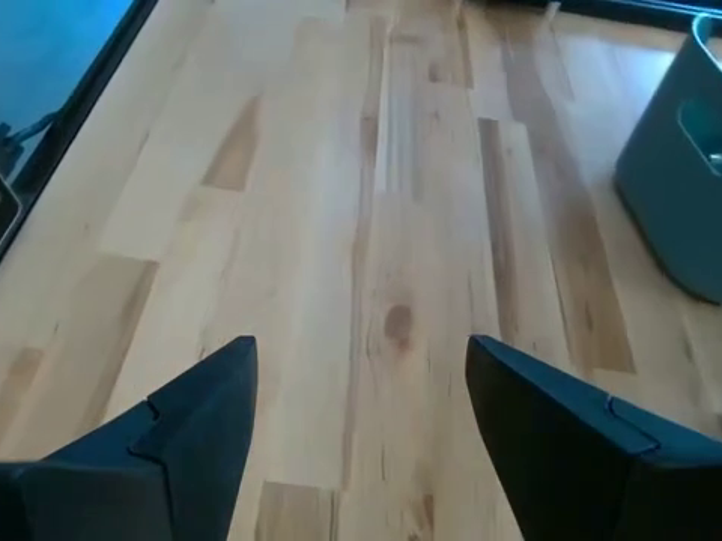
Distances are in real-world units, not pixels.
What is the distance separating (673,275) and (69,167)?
0.439 meters

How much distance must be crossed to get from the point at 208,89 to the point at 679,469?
425 mm

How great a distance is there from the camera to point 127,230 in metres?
0.312

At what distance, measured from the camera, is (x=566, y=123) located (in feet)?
1.491

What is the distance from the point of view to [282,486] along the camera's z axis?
0.243 metres

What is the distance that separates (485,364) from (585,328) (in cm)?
26.5

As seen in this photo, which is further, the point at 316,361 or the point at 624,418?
the point at 316,361

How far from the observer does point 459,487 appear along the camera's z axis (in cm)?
25.9

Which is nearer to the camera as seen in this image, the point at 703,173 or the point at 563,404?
the point at 563,404

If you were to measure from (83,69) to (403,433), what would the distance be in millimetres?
388

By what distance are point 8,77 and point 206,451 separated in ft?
6.631

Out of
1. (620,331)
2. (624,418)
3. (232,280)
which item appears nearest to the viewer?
(624,418)

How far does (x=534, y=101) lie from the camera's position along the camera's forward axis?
46.7 cm

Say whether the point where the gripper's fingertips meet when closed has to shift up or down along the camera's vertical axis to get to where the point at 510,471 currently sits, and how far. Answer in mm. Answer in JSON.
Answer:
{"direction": "down", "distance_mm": 17}

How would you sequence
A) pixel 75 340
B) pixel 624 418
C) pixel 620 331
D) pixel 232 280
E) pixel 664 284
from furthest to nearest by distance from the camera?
pixel 664 284, pixel 620 331, pixel 232 280, pixel 75 340, pixel 624 418

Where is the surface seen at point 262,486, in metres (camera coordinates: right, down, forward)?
(-0.050, 0.109, 0.241)

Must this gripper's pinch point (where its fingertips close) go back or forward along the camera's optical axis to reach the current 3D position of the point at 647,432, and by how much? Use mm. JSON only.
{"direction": "back", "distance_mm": 44}

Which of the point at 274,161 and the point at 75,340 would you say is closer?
the point at 75,340

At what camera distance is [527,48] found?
1.697ft

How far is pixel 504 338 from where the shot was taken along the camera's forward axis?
31.5cm

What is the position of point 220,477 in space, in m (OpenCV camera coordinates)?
(-0.023, 0.033, 0.077)

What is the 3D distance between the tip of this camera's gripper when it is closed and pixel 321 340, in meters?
0.186

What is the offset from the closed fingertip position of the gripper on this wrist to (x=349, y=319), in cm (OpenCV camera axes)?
(-1.0, 1.2, 19.4)

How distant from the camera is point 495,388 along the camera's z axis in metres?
0.092

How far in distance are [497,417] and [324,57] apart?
432 millimetres

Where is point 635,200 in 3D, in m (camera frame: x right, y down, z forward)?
(0.210, -0.054, 0.388)

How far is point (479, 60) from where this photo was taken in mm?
490
